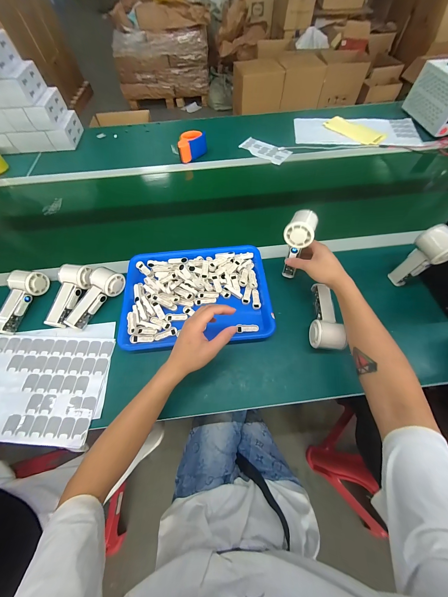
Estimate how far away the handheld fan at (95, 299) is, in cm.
49.8
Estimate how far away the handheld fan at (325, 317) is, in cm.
46.2
